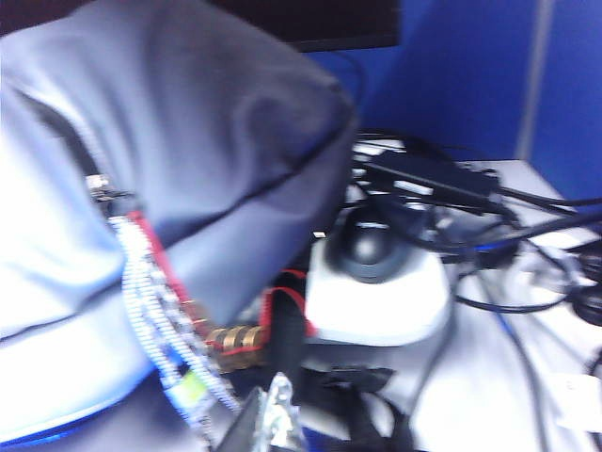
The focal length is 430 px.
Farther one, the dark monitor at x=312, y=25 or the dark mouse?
The dark monitor.

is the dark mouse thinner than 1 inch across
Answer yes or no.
No.

